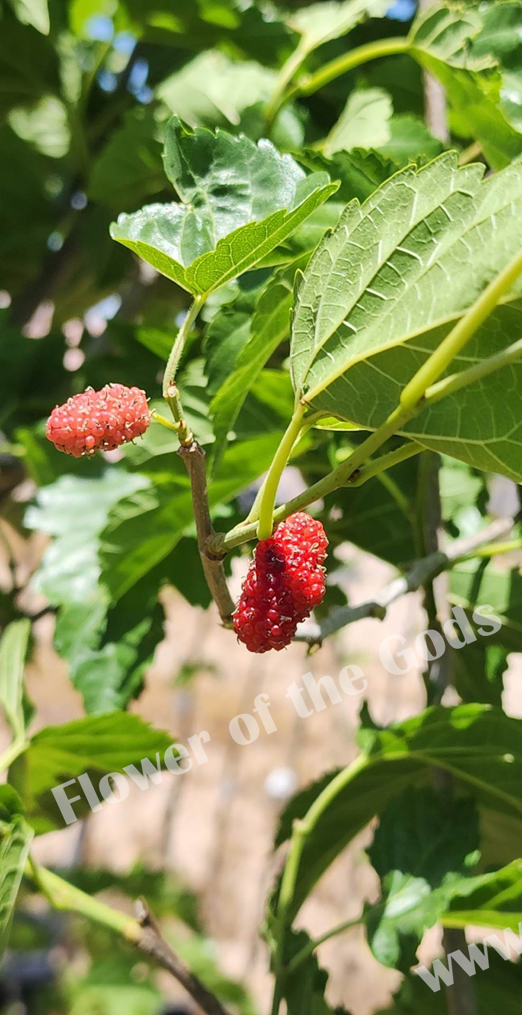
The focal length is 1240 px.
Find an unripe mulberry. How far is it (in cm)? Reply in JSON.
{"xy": [282, 583], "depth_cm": 17.9}
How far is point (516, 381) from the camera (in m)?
0.170
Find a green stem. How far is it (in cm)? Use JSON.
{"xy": [302, 837], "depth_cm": 27.4}
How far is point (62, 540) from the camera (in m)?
0.311
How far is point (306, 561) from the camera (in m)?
0.182
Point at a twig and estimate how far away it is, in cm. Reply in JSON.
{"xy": [206, 530], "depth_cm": 18.0}
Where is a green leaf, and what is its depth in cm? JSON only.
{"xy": [220, 208], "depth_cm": 19.4}
